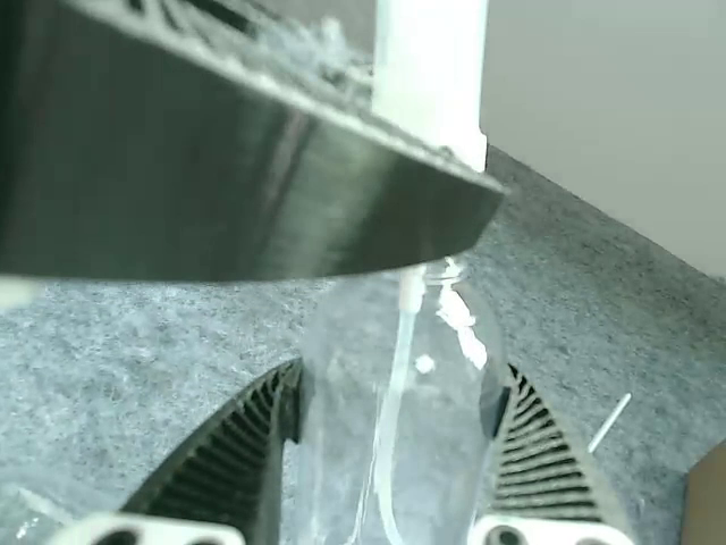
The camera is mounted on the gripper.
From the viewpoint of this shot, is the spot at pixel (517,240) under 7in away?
no

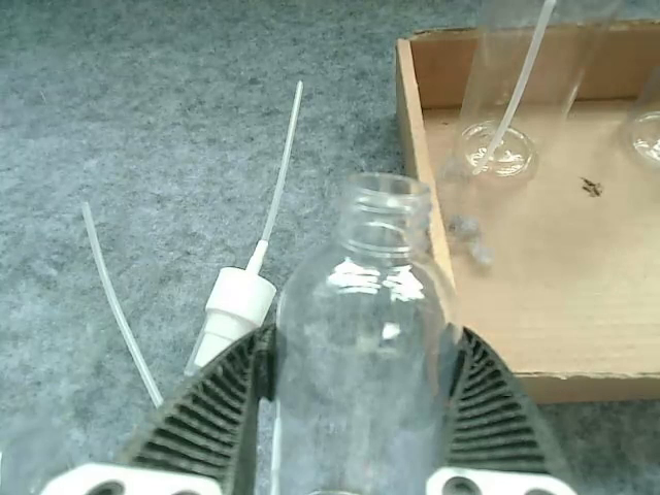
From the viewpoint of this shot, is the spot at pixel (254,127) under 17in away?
yes

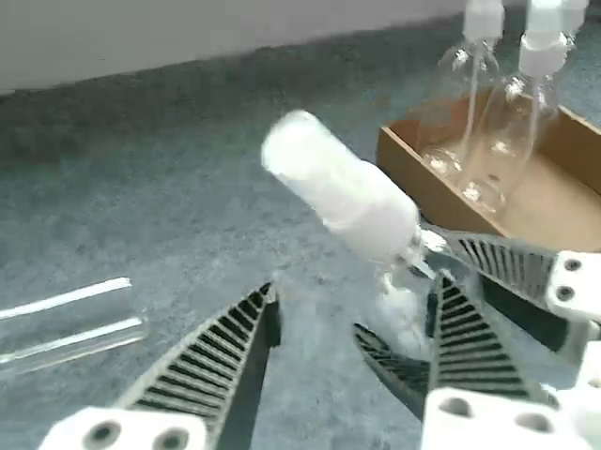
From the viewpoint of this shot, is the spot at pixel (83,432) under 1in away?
no

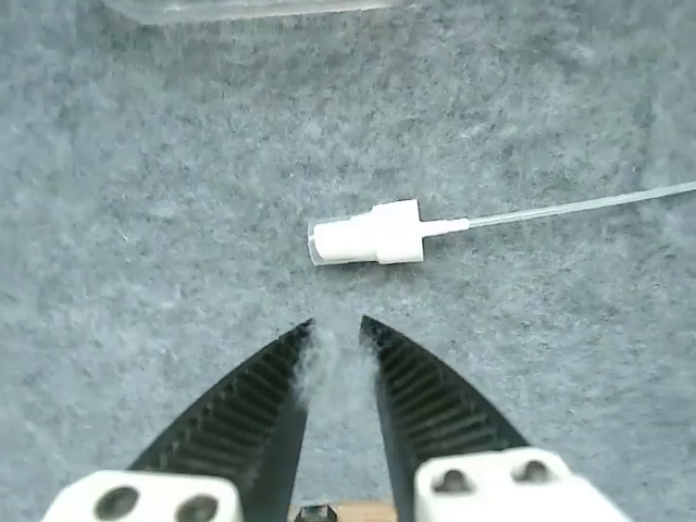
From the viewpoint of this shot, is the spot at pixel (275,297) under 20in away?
yes

